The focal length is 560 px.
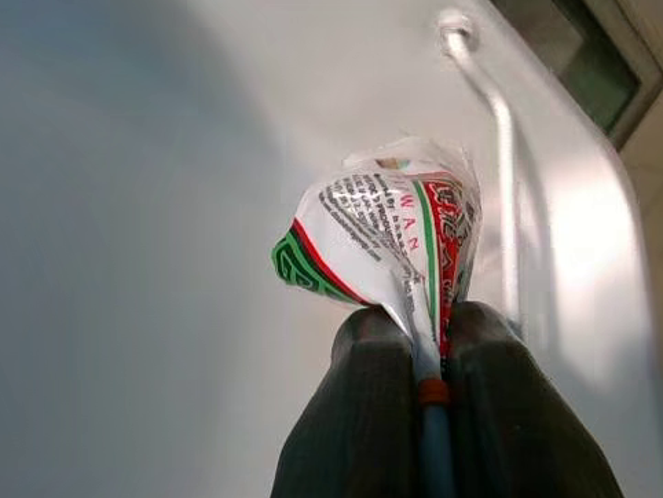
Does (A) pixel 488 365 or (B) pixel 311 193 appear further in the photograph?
(B) pixel 311 193

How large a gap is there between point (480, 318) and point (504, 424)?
0.024 meters

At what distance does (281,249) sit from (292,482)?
6.0 cm

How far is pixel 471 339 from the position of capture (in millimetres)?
76

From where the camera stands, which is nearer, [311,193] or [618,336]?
[311,193]

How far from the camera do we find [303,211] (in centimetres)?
10.9

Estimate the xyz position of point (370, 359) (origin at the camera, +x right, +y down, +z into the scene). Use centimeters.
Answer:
(0.5, 1.4, 7.1)

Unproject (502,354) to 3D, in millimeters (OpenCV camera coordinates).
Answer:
(22, 14, 70)

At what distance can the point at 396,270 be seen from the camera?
3.63 inches

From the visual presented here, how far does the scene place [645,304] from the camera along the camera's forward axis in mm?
147

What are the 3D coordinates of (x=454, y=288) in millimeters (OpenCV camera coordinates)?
(20, 6, 90)

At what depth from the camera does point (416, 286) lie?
0.089 m

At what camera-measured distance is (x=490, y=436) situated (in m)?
0.060

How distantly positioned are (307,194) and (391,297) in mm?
31

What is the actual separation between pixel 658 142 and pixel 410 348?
104.7cm

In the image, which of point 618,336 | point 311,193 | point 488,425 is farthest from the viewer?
point 618,336

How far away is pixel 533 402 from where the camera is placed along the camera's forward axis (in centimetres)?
6.2

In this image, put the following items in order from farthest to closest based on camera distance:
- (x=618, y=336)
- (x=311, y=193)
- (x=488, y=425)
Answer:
1. (x=618, y=336)
2. (x=311, y=193)
3. (x=488, y=425)

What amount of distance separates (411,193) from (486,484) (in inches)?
2.18

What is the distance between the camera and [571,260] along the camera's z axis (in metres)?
0.161

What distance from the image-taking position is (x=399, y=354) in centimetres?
7.5

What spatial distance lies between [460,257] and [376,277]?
0.048 feet
